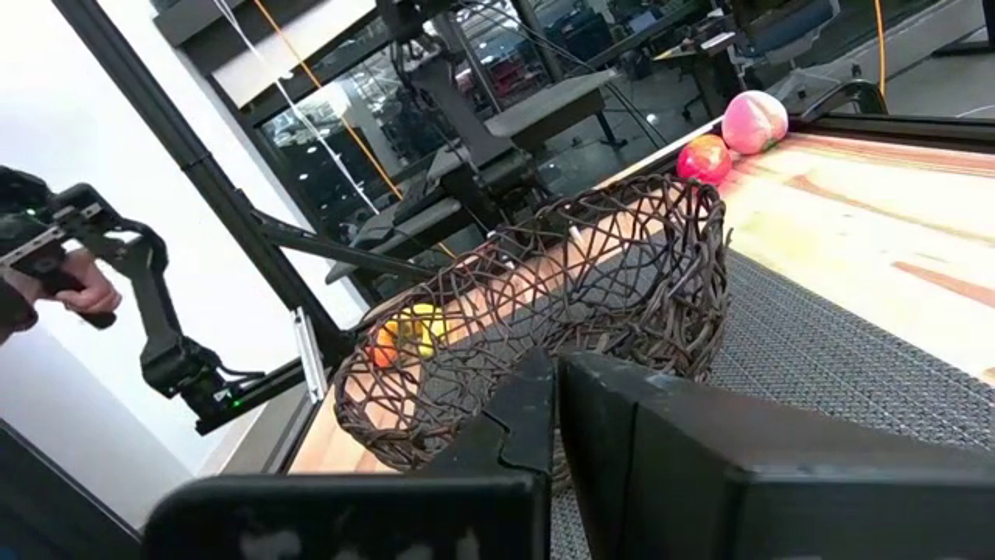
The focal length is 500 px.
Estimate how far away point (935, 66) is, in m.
2.780
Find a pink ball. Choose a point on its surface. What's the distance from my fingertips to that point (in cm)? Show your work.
Where the fingertips would meet: pixel (556, 363), depth ≈ 10.9 cm
Pink ball: pixel (754, 122), depth ≈ 63.9 cm
Ahead = object depth - fingertip depth = 63.9 - 10.9 = 53.0 cm
Right of the fingertips ≈ 30.5 cm
Down from the fingertips ≈ -21.8 cm
Straight-line distance = √(ahead² + right² + down²) = √(53.0² + 30.5² + (-21.8)²) = 64.9 cm
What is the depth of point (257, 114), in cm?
360.5
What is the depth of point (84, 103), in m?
2.389
